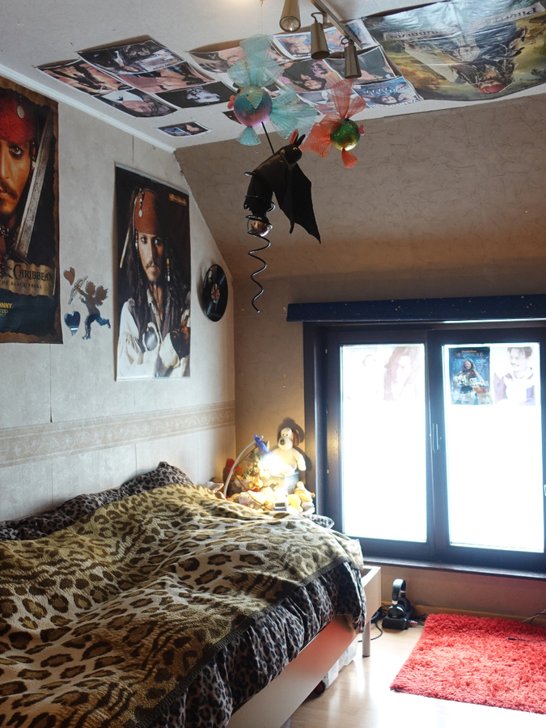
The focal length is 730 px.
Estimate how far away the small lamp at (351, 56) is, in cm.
224.0
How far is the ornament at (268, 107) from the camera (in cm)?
195.0
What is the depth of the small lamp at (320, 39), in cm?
205.0
